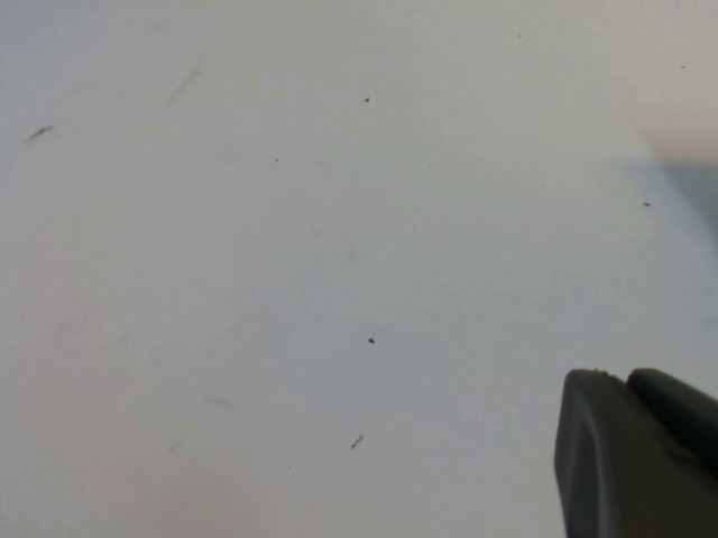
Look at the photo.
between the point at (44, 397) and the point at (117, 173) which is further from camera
point at (117, 173)
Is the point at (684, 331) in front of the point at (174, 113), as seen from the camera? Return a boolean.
True
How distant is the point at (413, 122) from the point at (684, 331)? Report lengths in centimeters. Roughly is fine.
21
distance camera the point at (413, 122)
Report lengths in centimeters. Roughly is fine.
44
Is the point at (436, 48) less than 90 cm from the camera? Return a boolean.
True
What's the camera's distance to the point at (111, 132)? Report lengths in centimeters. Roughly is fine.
46
